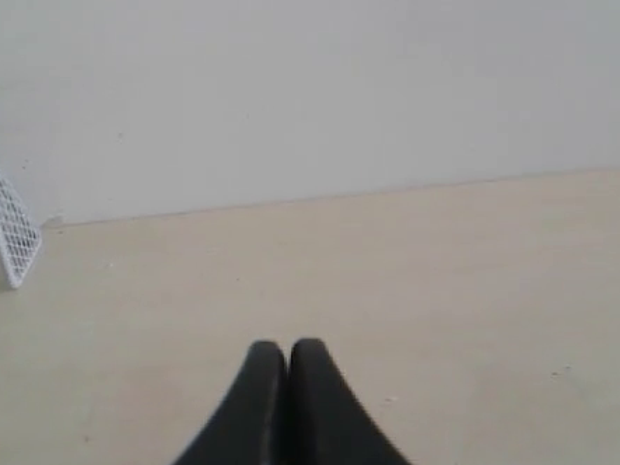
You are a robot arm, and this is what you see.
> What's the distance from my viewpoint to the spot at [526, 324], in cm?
That's 49.0 centimetres.
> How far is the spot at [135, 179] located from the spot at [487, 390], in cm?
Estimated: 39.9 centimetres.
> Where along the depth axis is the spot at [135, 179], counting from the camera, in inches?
Estimated at 26.5 inches.
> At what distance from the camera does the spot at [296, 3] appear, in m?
Estimated at 0.595 metres.
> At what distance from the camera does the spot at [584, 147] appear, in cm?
I'd say 68.2 centimetres.
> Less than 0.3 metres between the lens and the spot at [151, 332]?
no
